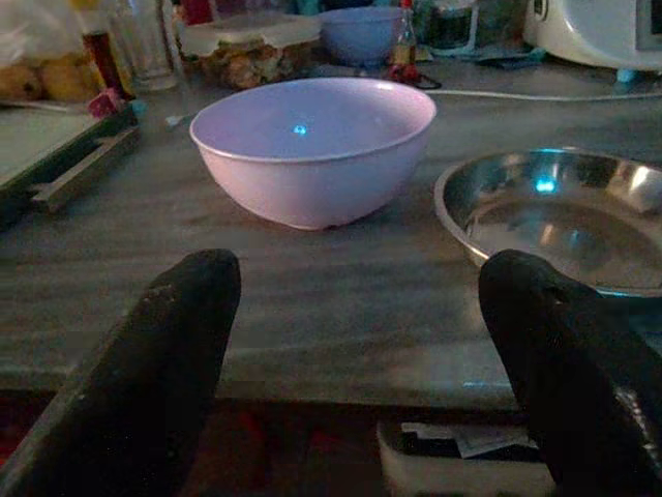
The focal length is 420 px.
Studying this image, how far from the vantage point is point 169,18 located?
0.566 meters

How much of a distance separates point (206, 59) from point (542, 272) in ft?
1.745

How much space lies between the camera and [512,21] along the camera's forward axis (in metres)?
0.617

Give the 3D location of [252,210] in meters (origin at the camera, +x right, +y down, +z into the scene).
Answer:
(-0.046, -0.020, 0.236)

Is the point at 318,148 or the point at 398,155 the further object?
the point at 318,148

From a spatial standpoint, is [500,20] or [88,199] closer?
[88,199]

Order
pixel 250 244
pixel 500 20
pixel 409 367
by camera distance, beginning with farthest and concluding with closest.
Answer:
pixel 500 20 > pixel 250 244 > pixel 409 367

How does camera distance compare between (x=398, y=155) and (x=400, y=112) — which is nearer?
(x=398, y=155)

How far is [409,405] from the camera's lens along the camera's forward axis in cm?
16.9

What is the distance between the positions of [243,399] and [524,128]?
330 millimetres

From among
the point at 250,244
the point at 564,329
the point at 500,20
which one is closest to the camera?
the point at 564,329

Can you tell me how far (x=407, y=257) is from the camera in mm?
229

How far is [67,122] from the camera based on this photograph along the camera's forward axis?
406mm

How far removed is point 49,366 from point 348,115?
9.06 inches

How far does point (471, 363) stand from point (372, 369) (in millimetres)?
40

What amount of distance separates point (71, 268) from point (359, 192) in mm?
171

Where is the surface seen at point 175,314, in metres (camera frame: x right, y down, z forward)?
(-0.026, 0.011, 0.069)

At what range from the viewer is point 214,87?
54.5 cm

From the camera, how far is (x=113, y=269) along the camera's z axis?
0.238m

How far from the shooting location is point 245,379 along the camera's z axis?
173 mm

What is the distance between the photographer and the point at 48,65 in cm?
46.2

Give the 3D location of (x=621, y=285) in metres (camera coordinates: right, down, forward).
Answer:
(0.136, 0.018, 0.199)

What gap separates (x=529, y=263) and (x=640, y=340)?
0.087ft
